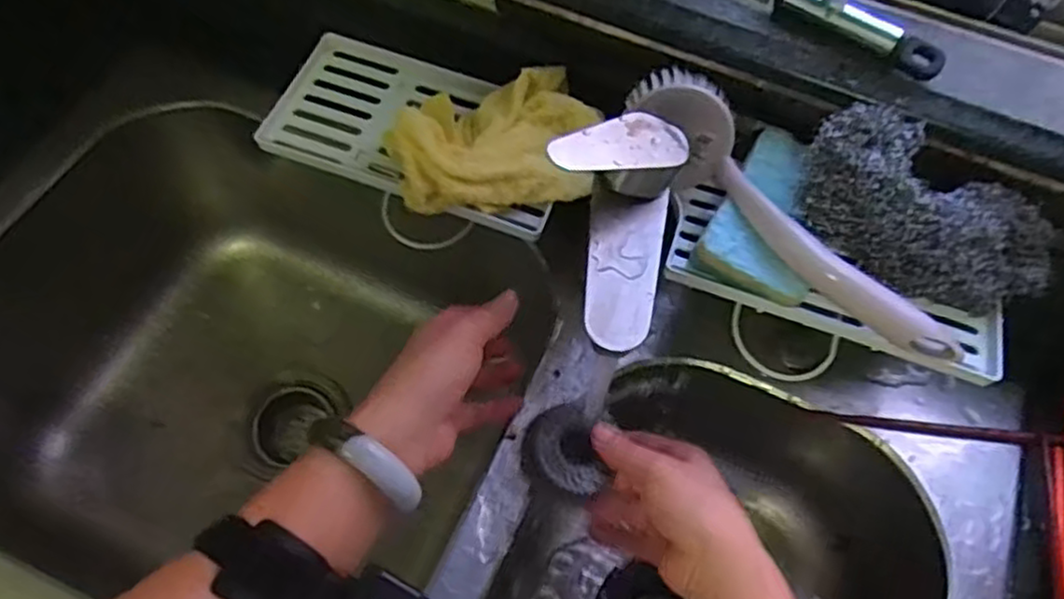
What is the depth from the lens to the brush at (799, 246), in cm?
43.4
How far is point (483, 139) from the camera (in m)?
0.449
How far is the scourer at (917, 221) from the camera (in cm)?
42.7
